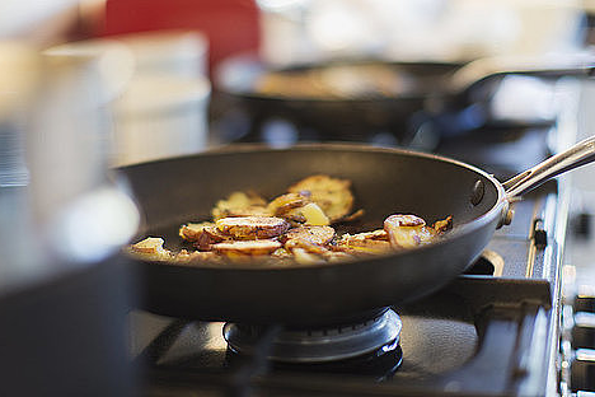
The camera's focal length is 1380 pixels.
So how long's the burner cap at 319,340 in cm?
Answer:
About 10.9 cm.
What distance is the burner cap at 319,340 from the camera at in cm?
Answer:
About 87.4 cm.
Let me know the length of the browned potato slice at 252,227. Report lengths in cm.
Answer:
About 5.0 cm.
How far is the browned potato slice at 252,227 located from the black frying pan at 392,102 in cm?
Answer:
About 42.2 cm.
